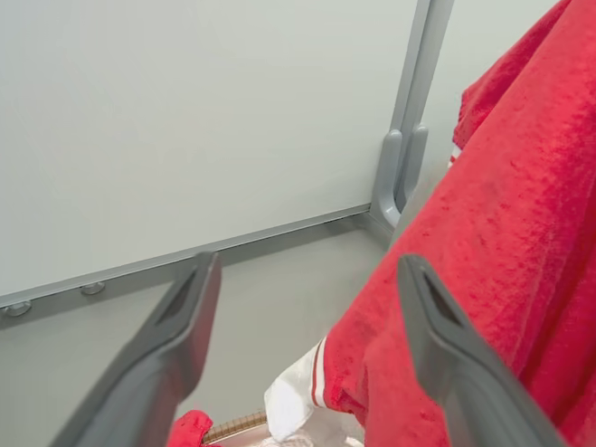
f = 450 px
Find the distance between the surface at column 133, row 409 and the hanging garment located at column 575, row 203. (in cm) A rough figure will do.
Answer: That's roughly 17 cm.
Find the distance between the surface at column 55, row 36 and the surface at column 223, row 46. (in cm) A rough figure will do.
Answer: That's roughly 20 cm.
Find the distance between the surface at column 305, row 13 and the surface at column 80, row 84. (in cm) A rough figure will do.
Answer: That's roughly 32 cm.
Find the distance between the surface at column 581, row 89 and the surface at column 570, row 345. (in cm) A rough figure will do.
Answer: That's roughly 10 cm.
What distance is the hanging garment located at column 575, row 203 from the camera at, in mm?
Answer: The camera is 168 mm from the hanging garment located at column 575, row 203.
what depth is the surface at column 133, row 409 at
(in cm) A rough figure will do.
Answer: Depth: 7 cm.
